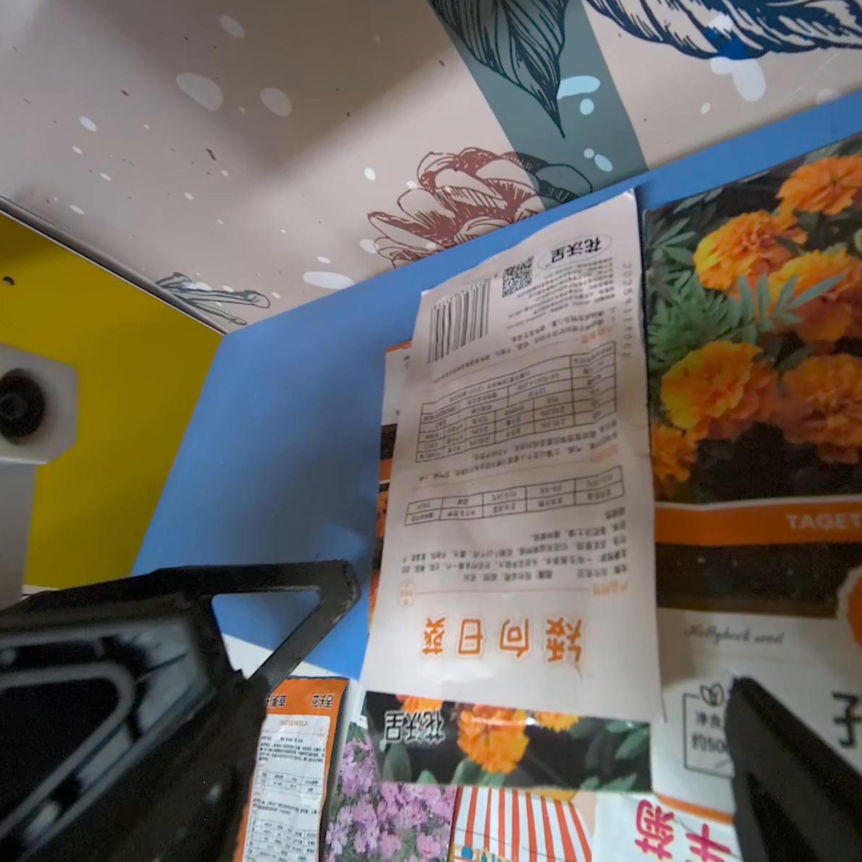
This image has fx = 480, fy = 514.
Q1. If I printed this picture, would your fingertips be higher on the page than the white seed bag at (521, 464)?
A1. No.

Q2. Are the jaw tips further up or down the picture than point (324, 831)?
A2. In the picture, the jaw tips appear further up.

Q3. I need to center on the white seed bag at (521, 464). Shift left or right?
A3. Easy: right.

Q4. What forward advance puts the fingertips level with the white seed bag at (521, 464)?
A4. 3.5 inches forward.

